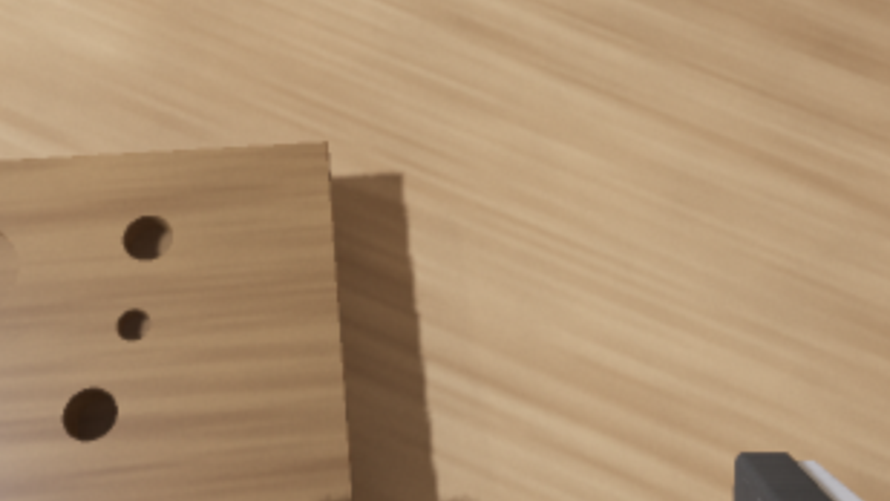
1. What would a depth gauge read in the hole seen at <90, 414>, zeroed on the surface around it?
about 1 centimeter
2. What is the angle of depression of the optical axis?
about 68 deg
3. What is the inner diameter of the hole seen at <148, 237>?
about 1 centimeter
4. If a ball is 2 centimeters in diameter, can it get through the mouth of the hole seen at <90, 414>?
no
